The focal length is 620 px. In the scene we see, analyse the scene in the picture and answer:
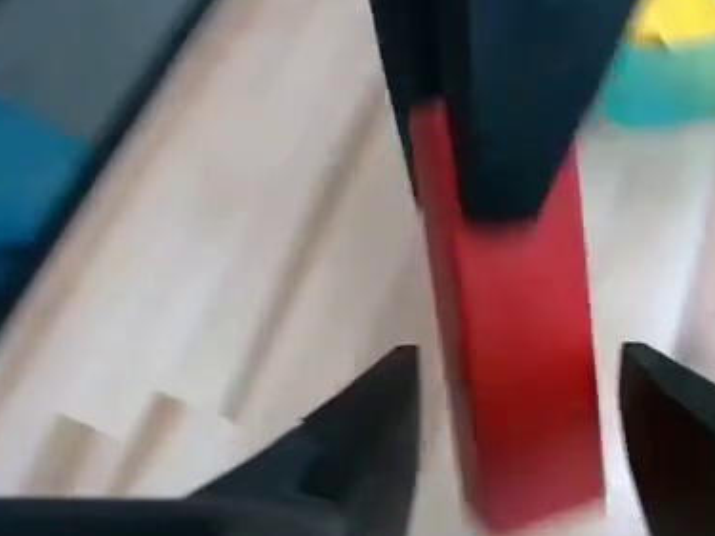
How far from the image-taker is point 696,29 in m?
0.284

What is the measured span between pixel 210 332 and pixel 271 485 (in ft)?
0.856

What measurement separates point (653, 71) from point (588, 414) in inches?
8.48

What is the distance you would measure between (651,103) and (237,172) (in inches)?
8.67

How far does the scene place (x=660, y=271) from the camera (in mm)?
268

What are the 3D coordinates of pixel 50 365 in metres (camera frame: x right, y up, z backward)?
(-0.150, -0.048, -0.332)

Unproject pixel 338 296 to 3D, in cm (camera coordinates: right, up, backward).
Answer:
(-0.8, -1.4, -30.6)

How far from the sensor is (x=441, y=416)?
269mm

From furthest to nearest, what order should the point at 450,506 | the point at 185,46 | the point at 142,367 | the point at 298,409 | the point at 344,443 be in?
the point at 185,46
the point at 142,367
the point at 298,409
the point at 450,506
the point at 344,443

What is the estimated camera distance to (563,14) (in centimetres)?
7.5

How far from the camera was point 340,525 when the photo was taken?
62 mm

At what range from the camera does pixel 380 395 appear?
8.4 centimetres

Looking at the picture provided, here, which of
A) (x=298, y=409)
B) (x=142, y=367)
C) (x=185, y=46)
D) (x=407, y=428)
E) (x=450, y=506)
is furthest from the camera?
(x=185, y=46)

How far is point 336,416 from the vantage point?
0.255 ft

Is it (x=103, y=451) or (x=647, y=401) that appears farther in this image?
(x=103, y=451)

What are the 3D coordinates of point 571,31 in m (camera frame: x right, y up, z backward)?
(0.028, 0.031, -0.077)

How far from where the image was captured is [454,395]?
3.96 inches

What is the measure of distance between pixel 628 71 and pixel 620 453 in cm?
16.6

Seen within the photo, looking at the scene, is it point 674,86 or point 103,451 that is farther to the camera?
point 103,451

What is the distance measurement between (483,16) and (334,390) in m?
0.231

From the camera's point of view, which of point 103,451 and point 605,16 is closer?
point 605,16

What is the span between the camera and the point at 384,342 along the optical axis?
290 millimetres

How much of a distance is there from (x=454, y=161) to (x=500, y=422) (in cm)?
4.1
